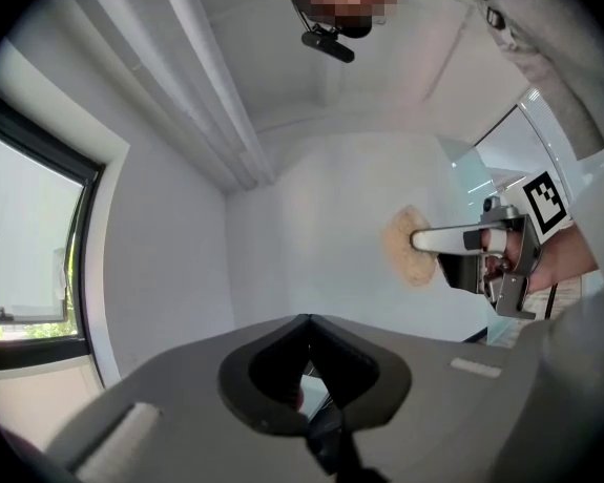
**Question:** depth from camera for the spot at pixel 215,183
(Unit: cm)
**Answer:** 131 centimeters.

**Question:** How far off is the spot at pixel 335,107 from whoever took this picture (cm)?
**Answer:** Its depth is about 144 centimeters.

**Question:** How far are the spot at pixel 335,107 and the spot at pixel 318,118 from each other (cm)?
**Answer:** Looks like 26 centimeters.

